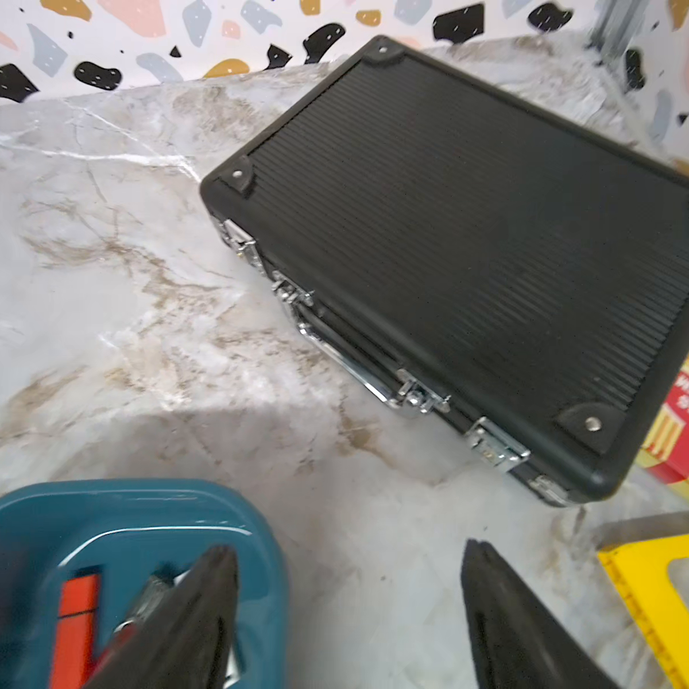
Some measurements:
Width of the black case please. Answer in a sentence.
Answer:
That'd be about 289 millimeters.
Can you estimate how far the red drive @ (77, 621) is from the black case @ (496, 239)? Tell me briefly.
Answer:
Close to 303 millimeters.
depth of the black case
Tell me briefly.
Answer:
Close to 228 millimeters.
